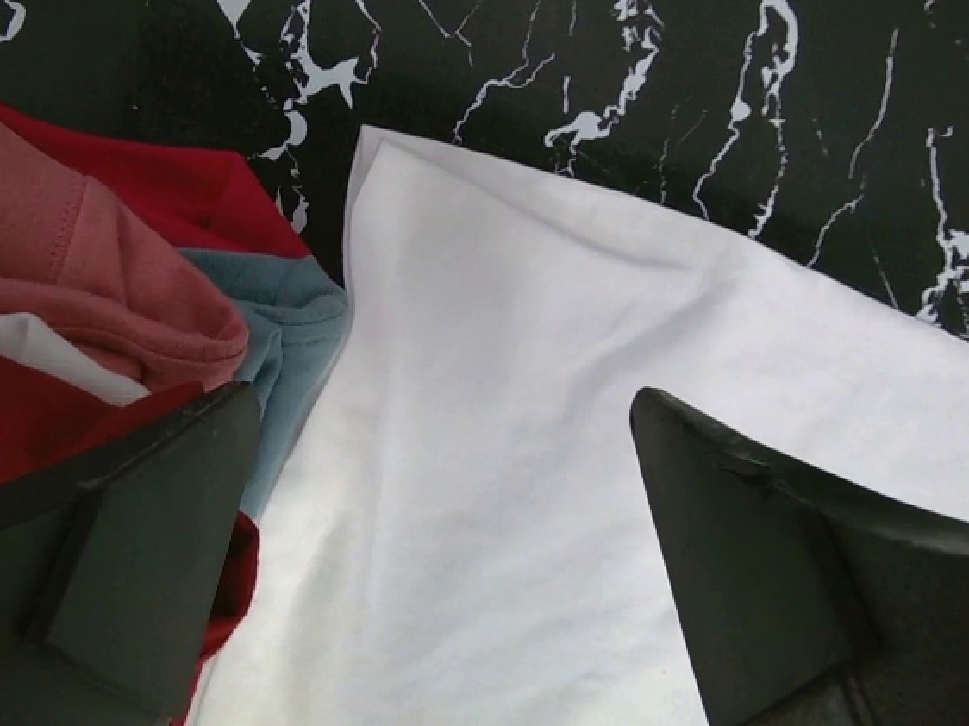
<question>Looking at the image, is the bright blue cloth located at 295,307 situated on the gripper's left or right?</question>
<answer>left</answer>
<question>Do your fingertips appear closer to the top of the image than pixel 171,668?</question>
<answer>yes</answer>
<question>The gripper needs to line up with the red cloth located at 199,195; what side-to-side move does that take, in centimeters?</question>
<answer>left 7.1 centimeters</answer>
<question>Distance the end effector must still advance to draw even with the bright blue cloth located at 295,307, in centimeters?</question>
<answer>approx. 3.4 centimeters</answer>
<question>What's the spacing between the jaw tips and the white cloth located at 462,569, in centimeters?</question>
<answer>approx. 10.7 centimeters</answer>
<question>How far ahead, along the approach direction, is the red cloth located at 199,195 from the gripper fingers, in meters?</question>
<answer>approx. 0.069 meters</answer>
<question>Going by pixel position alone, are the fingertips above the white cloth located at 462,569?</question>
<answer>yes</answer>
